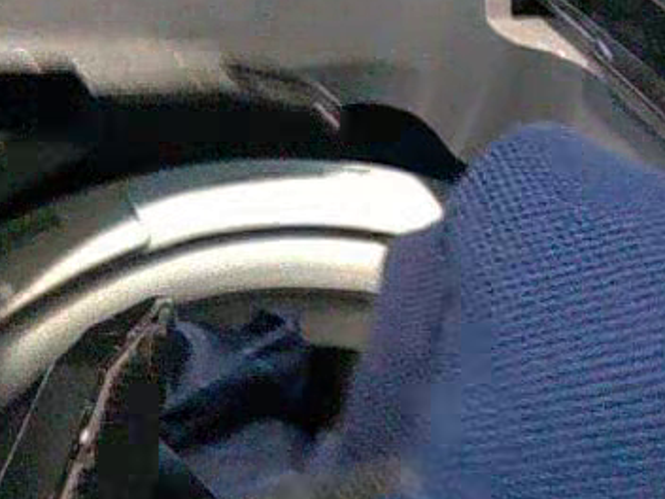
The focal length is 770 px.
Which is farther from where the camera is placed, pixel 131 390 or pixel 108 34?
pixel 108 34

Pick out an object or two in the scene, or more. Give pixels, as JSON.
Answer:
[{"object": "drum", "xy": [210, 235]}]

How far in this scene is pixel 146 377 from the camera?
0.099 m

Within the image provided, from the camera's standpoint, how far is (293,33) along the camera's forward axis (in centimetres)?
35.6

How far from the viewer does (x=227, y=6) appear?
340 mm

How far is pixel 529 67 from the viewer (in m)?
0.338

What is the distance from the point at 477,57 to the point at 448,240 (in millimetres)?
287

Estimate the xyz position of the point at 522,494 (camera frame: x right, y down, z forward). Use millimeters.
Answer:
(18, 24, 75)

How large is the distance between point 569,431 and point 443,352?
1.6cm

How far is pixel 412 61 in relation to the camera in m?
0.376

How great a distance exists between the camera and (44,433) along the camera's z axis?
0.080 m

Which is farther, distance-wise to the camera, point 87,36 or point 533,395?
point 87,36

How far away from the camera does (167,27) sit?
334mm

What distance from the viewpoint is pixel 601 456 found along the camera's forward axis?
0.076 meters

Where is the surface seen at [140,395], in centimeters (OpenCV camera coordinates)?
(-2.4, 1.8, 9.6)

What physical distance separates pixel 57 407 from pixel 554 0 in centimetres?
31.8

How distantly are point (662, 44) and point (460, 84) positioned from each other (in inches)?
3.99
